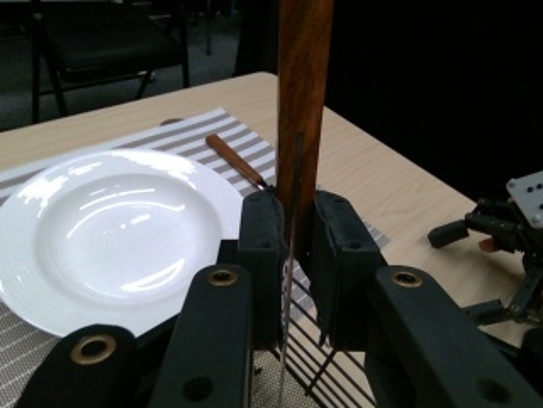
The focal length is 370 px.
the spot at pixel (323,204) vs the spot at pixel (321,186) nearer - The spot at pixel (323,204)
the spot at pixel (214,250) camera depth - 33 cm
Distance (the spot at pixel (323,204), the spot at pixel (214,250)) - 24 cm
depth excess of the spot at pixel (362,354) over the spot at pixel (311,34) - 23 cm
